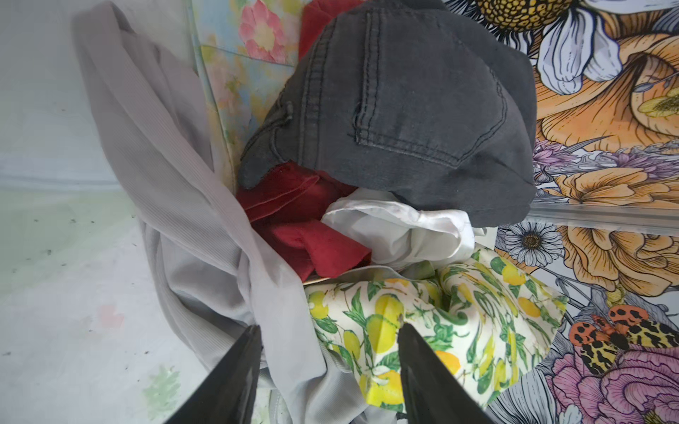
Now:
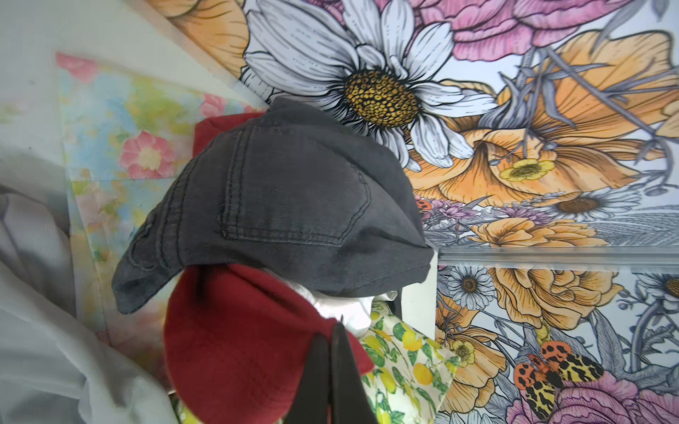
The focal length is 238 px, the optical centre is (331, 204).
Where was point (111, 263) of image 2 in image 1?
[238, 147]
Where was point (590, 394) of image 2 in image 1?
[660, 360]
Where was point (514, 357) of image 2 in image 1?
[573, 315]
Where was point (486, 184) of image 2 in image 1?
[611, 120]
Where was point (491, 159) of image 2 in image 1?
[641, 82]
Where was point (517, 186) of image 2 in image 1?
[655, 124]
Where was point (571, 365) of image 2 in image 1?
[644, 330]
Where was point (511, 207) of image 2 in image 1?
[628, 154]
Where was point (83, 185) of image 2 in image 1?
[211, 52]
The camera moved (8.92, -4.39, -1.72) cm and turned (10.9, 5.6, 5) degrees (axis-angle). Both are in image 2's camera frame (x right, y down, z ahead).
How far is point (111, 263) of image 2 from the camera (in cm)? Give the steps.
Same point in image 1: (238, 147)
Lens distortion: small
Without the rotation = (238, 147) rotated by (-10.9, -5.6, -5) degrees = (210, 201)
Shift in x = 210 − 111 = 99 px
Pixels from centre = 210 − 331 = -121 px
Depth = (focal length × move right − pixels from centre × move ahead) / shift = (238 × 8.92 − (-121) × (-1.72)) / 99 = (2122.96 − 208.12) / 99 = 1914.84 / 99 = 19.3 cm
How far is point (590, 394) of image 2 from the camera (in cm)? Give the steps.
Same point in image 1: (660, 360)
Lens distortion: small, but non-square pixels can throw off triangulation
Depth ≈ 46.4 cm
